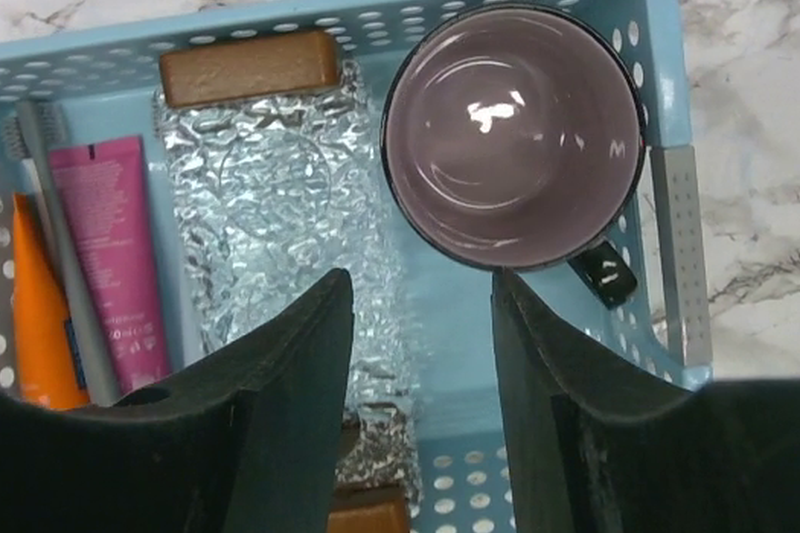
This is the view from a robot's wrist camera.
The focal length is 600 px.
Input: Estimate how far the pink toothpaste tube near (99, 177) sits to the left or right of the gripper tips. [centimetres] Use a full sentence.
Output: Measured sideways from the fingers, the position of the pink toothpaste tube near (99, 177) is 15.2cm left.
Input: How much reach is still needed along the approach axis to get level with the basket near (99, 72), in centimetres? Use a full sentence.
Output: Projected onto the approach axis, the distance from the fingertips to the basket near (99, 72) comes to 11.1cm.
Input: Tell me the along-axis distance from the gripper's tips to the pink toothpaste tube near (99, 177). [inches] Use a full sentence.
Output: In the gripper's forward direction, the gap from the tips to the pink toothpaste tube near (99, 177) measures 4.1in.
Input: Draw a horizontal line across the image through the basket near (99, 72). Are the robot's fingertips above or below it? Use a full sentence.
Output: In the image, the robot's fingertips are below the basket near (99, 72).
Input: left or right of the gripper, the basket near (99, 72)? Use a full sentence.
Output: Relative to the end effector, the basket near (99, 72) falls on the left.
